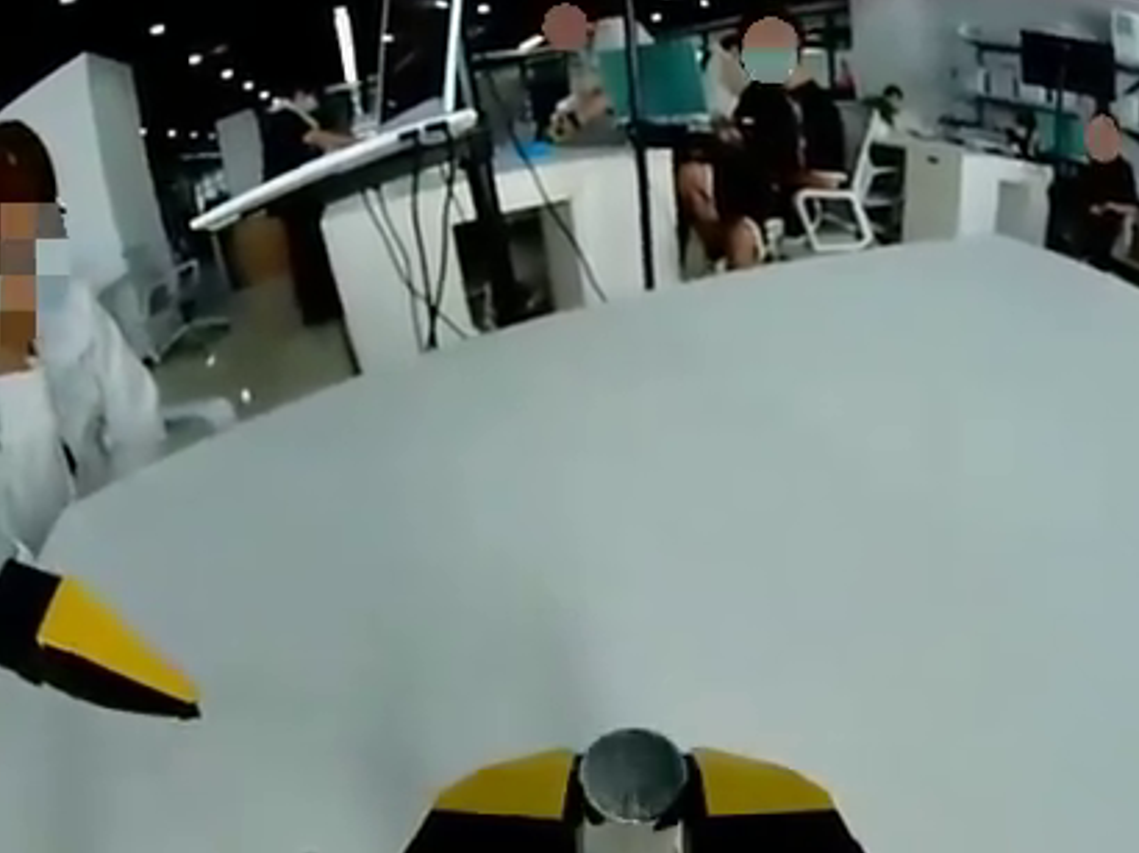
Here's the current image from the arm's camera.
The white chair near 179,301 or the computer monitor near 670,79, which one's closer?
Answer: computer monitor
